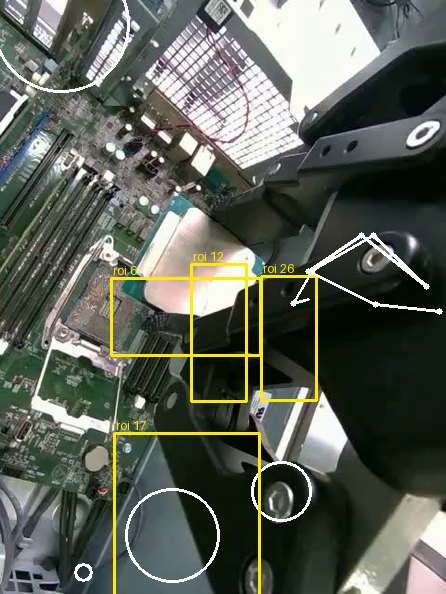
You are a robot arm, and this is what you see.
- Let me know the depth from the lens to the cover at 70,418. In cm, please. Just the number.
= 24.4
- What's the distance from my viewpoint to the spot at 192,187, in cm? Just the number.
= 34.6
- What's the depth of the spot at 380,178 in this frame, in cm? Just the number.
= 7.9
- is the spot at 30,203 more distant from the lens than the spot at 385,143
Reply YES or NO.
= YES
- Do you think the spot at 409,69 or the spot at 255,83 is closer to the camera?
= spot at 409,69
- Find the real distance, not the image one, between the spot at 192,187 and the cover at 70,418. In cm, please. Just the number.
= 22.2
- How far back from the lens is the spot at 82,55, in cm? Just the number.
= 23.8
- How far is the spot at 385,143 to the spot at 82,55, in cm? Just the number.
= 24.2
